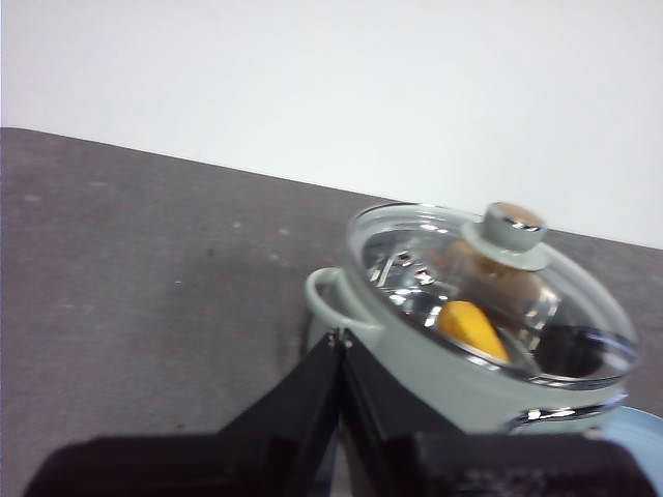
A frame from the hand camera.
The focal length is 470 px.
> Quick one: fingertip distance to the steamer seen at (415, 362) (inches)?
Approx. 7.0 inches
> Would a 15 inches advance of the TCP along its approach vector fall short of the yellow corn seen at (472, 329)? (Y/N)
N
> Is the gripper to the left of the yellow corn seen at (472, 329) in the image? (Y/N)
Y
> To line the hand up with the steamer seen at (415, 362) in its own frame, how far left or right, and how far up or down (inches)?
Right 1.9 inches, then down 4.0 inches
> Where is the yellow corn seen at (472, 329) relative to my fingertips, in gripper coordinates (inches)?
Right 4.6 inches, then down 5.4 inches, then forward 9.6 inches
